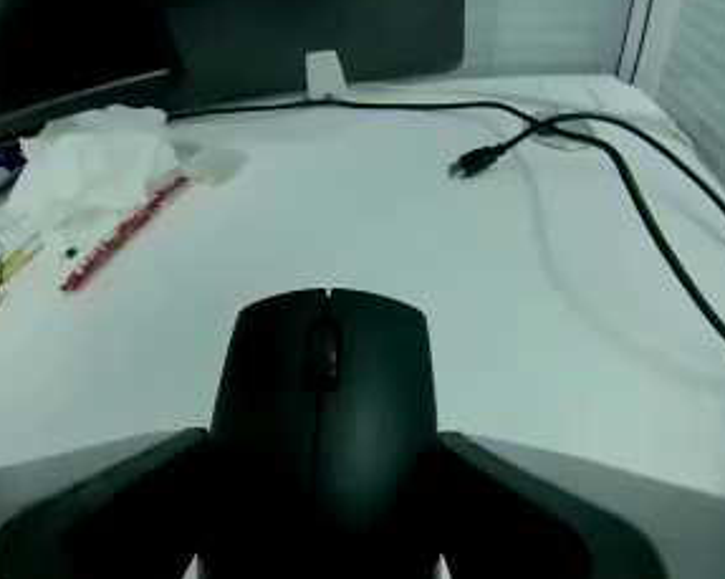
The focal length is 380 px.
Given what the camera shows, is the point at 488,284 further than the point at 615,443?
Yes

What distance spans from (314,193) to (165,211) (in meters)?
0.138

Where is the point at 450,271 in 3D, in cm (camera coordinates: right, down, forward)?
(5.5, -1.1, 23.6)

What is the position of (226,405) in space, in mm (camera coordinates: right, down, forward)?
(-38, 34, 104)

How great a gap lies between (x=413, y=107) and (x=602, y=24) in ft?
0.829

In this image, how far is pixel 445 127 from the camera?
331mm

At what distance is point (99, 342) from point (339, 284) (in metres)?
0.173

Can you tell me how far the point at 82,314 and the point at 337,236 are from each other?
0.204m

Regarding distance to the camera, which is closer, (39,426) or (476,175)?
(39,426)

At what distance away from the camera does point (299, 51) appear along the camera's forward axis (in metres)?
0.343

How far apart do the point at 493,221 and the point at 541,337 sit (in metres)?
0.092

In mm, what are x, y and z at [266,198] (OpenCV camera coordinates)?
(-78, -74, 298)

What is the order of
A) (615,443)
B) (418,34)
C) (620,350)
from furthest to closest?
(418,34)
(620,350)
(615,443)

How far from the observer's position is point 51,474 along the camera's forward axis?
0.061m

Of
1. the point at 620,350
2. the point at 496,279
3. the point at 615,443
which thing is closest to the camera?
the point at 615,443

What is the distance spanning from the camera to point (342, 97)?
381mm

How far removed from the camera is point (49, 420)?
195mm

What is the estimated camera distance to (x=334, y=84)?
1.213ft

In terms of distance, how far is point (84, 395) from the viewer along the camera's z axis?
205mm

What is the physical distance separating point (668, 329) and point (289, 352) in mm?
216

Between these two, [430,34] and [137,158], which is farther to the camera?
[430,34]

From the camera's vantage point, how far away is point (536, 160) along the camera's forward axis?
290 mm

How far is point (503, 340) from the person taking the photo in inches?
8.06
